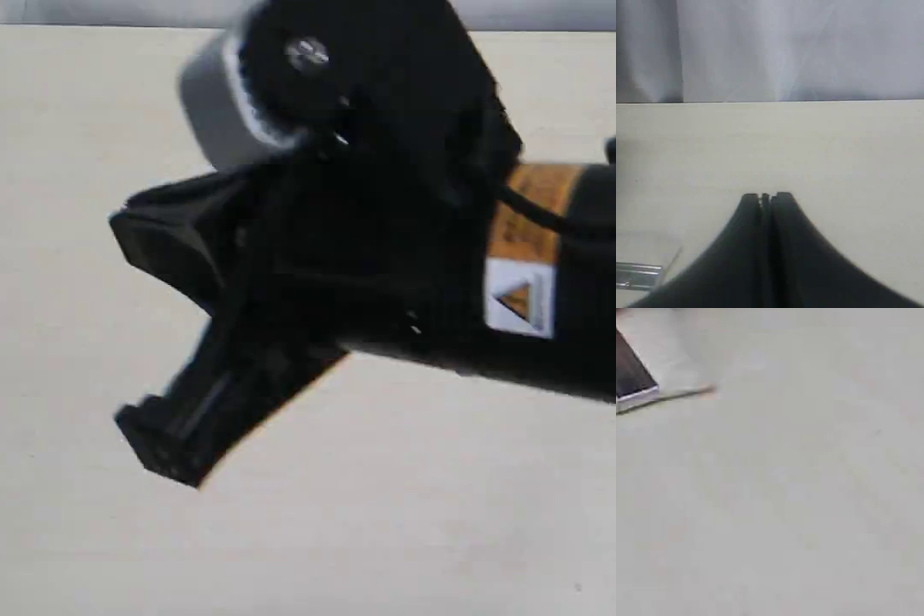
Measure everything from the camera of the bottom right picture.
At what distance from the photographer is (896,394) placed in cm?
59.7

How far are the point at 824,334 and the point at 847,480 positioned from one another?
14.7 cm

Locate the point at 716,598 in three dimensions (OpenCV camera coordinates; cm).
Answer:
(-2.7, 6.9, 46.8)

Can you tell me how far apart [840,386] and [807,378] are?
2.3 cm

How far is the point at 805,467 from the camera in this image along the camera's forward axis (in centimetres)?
54.5

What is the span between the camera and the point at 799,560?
48.9 centimetres

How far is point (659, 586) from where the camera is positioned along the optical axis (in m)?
0.473

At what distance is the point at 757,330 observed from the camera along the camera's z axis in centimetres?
64.9

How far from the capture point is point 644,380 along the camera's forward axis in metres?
0.582

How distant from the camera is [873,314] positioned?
0.667 metres

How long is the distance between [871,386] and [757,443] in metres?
0.091

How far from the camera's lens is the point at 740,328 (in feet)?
2.135

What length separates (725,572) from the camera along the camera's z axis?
482mm

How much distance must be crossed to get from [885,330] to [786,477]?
0.167 metres

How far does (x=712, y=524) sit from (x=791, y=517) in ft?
0.142

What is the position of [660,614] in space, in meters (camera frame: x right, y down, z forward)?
(-0.054, 0.076, 0.460)

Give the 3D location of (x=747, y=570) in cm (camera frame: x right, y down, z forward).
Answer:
(-1.2, 5.6, 48.3)

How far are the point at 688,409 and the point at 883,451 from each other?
12.3 cm
